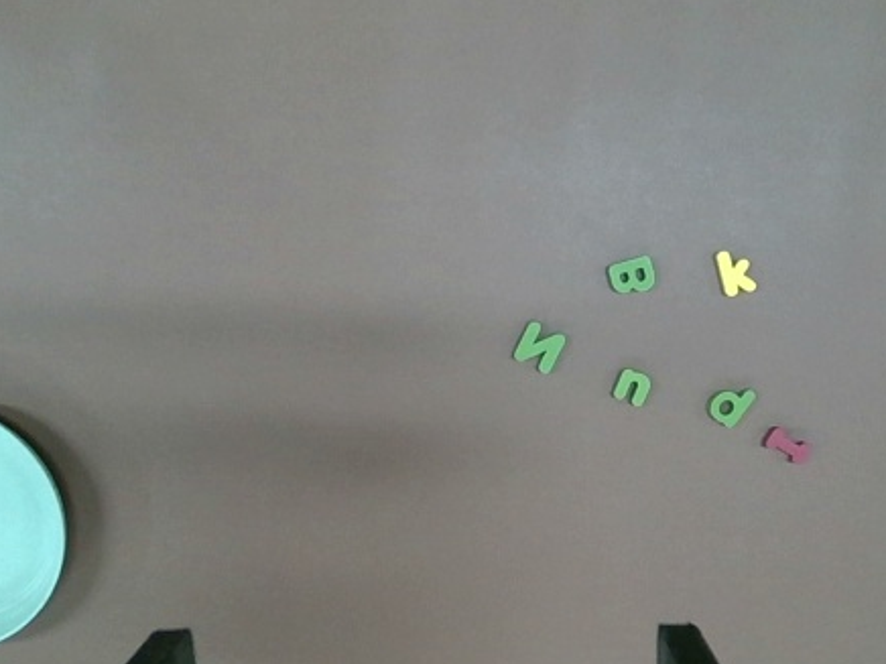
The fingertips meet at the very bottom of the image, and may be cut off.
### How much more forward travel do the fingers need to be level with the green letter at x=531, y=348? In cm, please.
42.6 cm.

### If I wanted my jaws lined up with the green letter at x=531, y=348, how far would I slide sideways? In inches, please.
2.1 in to the right.

